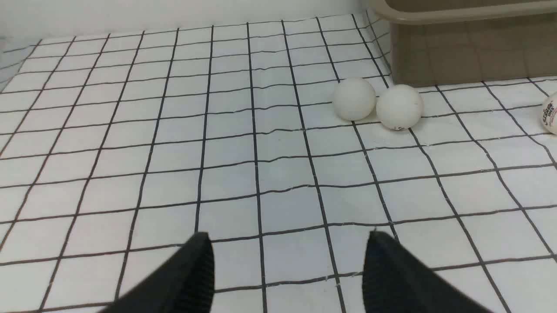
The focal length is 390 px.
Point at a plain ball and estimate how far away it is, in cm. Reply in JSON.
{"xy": [354, 99], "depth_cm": 36.1}
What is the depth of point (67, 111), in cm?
41.9
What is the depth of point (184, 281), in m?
0.09
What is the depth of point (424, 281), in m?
0.09
